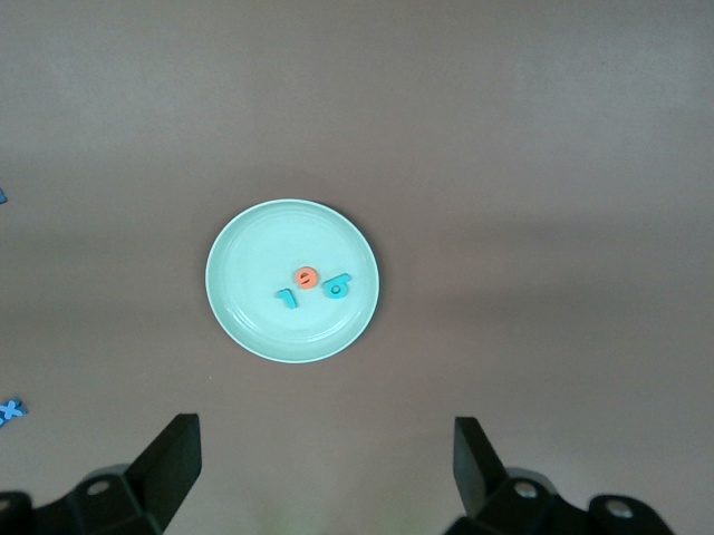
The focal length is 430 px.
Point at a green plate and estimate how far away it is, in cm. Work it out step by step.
Position in the image: (240, 294)
Endpoints: (205, 281), (379, 281)
Size in the image = 379 - 205 = 174 px
Actual size: about 20.0 cm
Distance from the camera = focal length * actual size / size in the image = 430 * 20.0 / 174 = 49.4 cm
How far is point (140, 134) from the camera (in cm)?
47.2
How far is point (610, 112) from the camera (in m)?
0.47
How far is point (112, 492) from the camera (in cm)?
10.5
